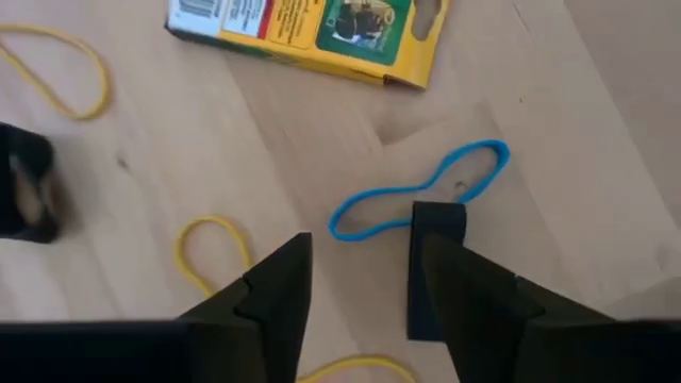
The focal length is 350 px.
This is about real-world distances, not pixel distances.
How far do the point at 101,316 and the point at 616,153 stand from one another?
0.238 m

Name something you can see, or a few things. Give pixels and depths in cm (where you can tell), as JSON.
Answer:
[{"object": "dark block", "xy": [424, 302]}, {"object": "yellow card pack", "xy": [308, 30], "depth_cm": 14.2}, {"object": "blue rubber band", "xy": [419, 187]}]

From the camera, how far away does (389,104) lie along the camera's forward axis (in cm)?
15.0

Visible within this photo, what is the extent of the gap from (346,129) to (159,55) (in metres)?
0.093

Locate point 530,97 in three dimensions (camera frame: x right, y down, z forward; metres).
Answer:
(0.081, -0.039, 0.145)

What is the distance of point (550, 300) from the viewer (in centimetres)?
6.6

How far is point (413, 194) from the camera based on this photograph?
5.86 inches

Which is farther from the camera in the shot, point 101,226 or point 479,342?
point 101,226

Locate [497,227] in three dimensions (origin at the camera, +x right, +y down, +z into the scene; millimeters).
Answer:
(67, 16, 146)

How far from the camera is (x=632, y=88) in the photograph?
0.142 metres

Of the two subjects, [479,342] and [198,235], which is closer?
[479,342]

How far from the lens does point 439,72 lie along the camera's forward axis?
148 millimetres

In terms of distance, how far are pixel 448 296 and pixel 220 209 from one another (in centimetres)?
10.7

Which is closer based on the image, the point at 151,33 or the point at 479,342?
the point at 479,342

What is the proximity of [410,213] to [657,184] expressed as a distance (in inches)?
3.99

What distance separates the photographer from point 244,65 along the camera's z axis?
0.155 metres

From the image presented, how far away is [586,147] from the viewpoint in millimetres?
144

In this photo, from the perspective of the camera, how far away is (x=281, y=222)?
153mm
